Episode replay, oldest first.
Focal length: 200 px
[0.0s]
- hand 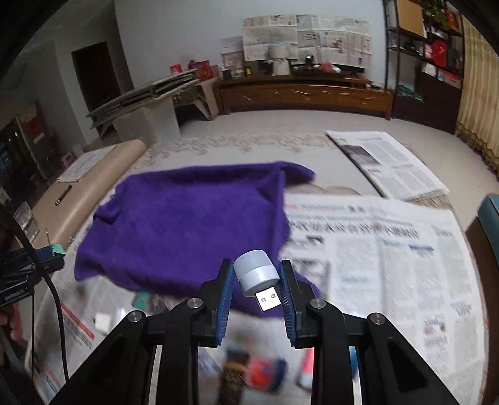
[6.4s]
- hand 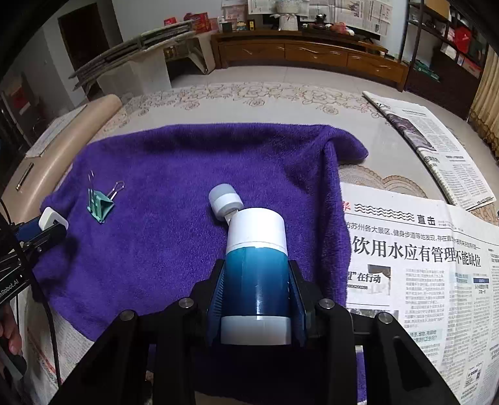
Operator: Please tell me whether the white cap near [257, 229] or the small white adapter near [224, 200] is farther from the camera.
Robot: I think the small white adapter.
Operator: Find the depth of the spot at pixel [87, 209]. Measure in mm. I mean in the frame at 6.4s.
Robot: Roughly 191 mm from the viewpoint.
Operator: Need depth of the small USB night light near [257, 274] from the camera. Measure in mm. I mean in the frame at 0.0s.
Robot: Looks like 103 mm.
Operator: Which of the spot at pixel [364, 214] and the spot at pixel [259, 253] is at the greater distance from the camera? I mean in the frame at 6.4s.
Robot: The spot at pixel [364, 214] lies farther out.
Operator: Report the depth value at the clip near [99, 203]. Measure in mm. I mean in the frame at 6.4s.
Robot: Roughly 170 mm.
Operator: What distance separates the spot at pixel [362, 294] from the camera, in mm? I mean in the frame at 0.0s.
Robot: Depth: 177 mm.
